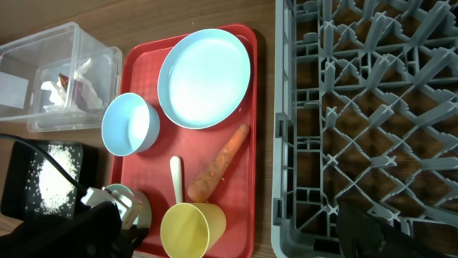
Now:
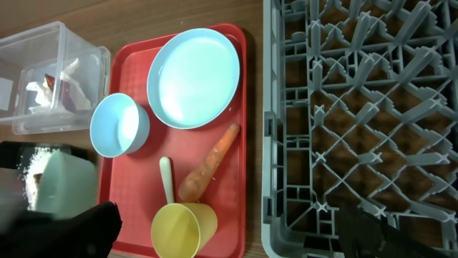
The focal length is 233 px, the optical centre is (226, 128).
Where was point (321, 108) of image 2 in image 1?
[334, 110]
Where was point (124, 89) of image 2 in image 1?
[135, 89]
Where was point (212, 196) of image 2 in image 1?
[221, 197]
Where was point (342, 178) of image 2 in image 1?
[354, 181]
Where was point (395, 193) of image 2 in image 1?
[409, 198]
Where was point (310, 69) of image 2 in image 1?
[323, 70]
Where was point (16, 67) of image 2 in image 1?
[32, 67]
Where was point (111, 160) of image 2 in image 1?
[121, 158]
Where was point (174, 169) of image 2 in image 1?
[184, 169]
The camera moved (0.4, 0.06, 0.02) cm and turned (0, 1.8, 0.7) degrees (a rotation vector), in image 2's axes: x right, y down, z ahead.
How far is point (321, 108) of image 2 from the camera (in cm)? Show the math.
In image 1: (334, 110)
Lens distortion: small
Without the rotation = (334, 110) rotated by (0, -1.8, -0.7) degrees = (325, 109)
Shift in x = 325 - 321 = 4 px, too small to triangulate
Depth by eye ≈ 26.5 cm
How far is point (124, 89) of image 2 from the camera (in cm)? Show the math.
In image 1: (135, 89)
Lens distortion: small
Without the rotation = (135, 89) rotated by (0, -1.8, -0.7) degrees = (126, 90)
Shift in x = 126 - 124 = 2 px, too small to triangulate
Depth by eye ≈ 48.4 cm
